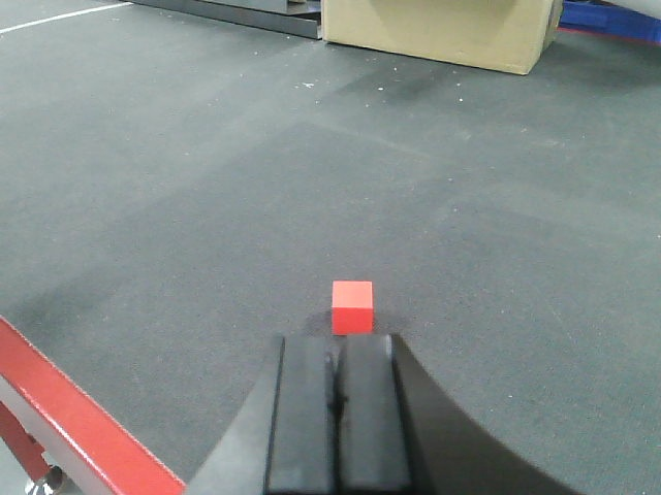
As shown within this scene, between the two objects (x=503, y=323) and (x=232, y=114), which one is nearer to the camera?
(x=503, y=323)

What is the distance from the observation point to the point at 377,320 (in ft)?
1.502

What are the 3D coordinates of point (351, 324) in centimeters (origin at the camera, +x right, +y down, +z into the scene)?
(1.8, 8.0, 43.5)

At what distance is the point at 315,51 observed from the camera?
1086 mm

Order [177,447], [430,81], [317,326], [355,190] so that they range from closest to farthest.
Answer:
1. [177,447]
2. [317,326]
3. [355,190]
4. [430,81]

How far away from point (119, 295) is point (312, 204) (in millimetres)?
237

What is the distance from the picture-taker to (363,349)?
0.112 metres

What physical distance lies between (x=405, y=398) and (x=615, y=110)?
0.871m

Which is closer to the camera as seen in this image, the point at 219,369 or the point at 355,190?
the point at 219,369

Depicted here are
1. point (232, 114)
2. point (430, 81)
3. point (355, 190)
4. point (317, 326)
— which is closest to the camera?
point (317, 326)

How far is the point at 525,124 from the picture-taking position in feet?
2.571

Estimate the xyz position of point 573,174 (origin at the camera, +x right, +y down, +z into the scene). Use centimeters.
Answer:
(31.1, -7.1, 66.1)

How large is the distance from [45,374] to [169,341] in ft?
0.316

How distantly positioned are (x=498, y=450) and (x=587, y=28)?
1.320 m

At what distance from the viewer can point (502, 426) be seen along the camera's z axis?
0.372 meters

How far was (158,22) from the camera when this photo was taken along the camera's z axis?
129.7 centimetres

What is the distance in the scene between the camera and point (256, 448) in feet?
0.273

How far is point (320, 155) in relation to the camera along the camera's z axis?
2.364 ft

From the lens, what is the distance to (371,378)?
10.3 centimetres

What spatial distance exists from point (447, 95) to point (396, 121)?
0.447ft

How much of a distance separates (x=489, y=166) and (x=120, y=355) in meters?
0.500

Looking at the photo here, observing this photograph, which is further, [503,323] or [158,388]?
[503,323]

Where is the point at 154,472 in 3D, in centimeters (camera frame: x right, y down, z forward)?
(-11.8, 16.3, 34.6)
